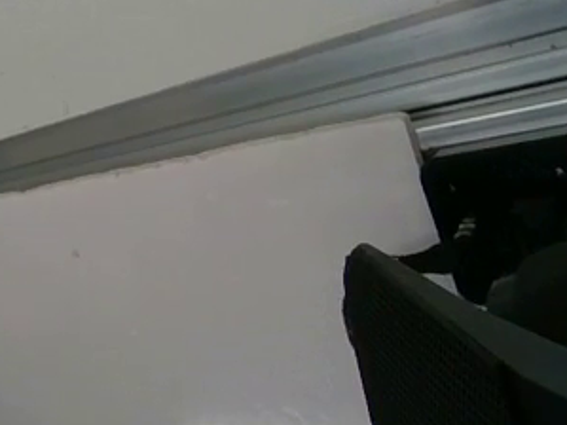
Q1. Determine whether the spot at pixel <509, 348> is positioned farther from the camera than the spot at pixel <54, 418>. (Y/N)
A1. N

Q2. Please report the distance between the lens and the spot at pixel <279, 128>. Report lengths in cm.
A2. 34.0 centimetres

Q3. How far into the scene is the spot at pixel <46, 334>, counting from the camera in cm?
A3. 48.4 centimetres

Q4. What distance is the spot at pixel <518, 61> from the camera at in cm?
A4. 28.6 centimetres

